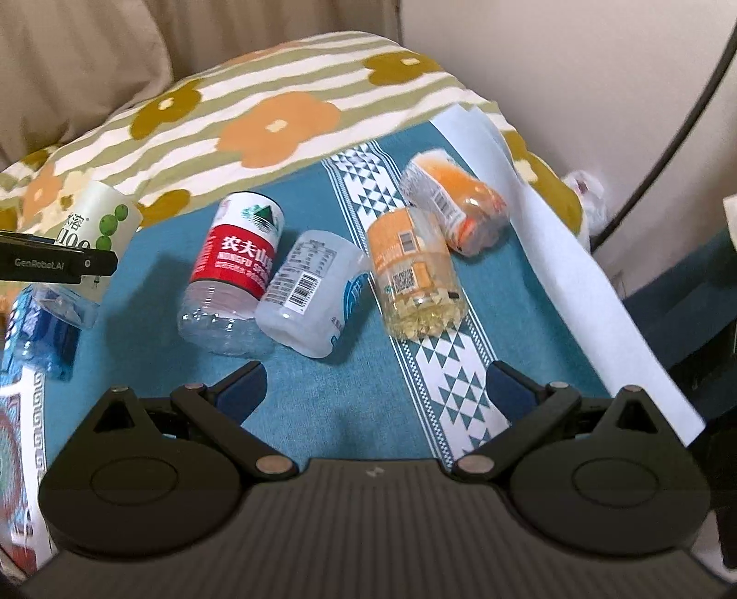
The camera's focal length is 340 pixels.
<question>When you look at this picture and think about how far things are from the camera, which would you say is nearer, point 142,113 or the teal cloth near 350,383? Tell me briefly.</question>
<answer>Pretty sure it's the teal cloth near 350,383.</answer>
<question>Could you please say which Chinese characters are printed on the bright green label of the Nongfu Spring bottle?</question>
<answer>The label is actually red, and reads 农夫山.</answer>
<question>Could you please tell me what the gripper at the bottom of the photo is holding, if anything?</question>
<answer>The gripper at the bottom isn't holding anything between its fingers.</answer>
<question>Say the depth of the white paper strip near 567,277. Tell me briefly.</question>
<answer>It's 21.3 centimetres away.</answer>
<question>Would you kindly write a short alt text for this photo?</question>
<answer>Several plastic bottles and containers lie on a patterned blue cloth beside striped, flowered fabric.</answer>
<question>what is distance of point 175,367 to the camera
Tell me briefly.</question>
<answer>The camera is 24.5 centimetres from point 175,367.</answer>
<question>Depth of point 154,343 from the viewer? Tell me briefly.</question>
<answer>Maybe 25.5 centimetres.</answer>
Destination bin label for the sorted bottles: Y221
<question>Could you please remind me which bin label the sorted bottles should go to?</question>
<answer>The sorted bottles should go to the bin labelled Y221.</answer>
